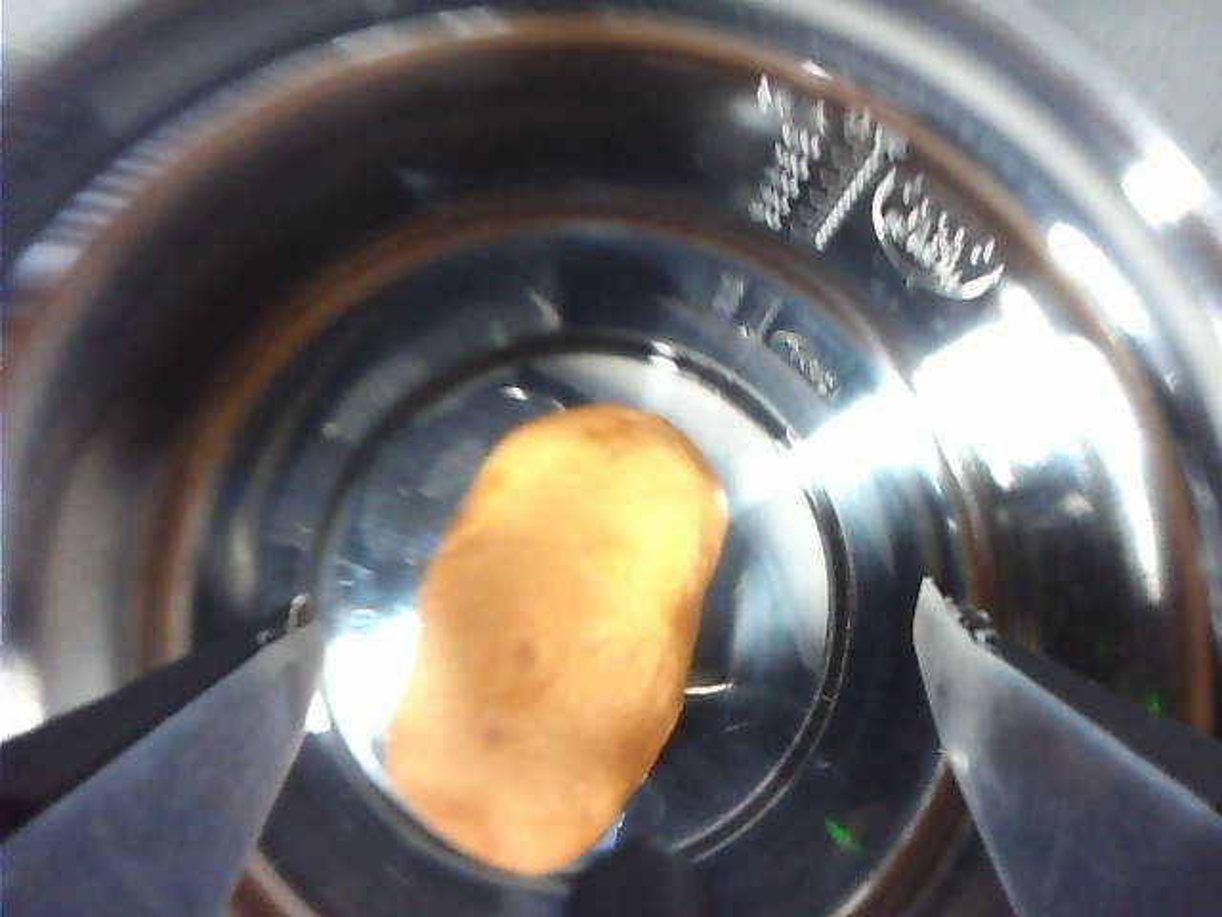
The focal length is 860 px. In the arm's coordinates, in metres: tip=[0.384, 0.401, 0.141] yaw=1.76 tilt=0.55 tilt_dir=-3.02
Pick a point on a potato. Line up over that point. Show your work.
Potato: pixel (562, 631)
Spot straight below the gripper: (618, 620)
Gap right in the picture ≈ -0.011 m
Gap up in the picture ≈ -0.002 m
Picture right, in the arm's axes = (cos(yaw), sin(yaw)) = (cos(1.76), sin(1.76)) = (-0.188, 0.982)
Picture up, in the arm's axes = (-sin(yaw), cos(yaw)) = (-0.982, -0.188)
Move = gap right * picture right + gap up * picture up = -0.011 * (-0.188, 0.982) + (-0.002) * (-0.982, -0.188) = (0.004, -0.010) m
Target = tip + move = (0.384, 0.401) + (0.004, -0.010) = (0.388, 0.391) m
Length of the move = sqrt(0.004^2 + (-0.010)^2) = 0.011 m
Lined up before moving (within 0.02 m)? 0.011 < 0.02, so yes
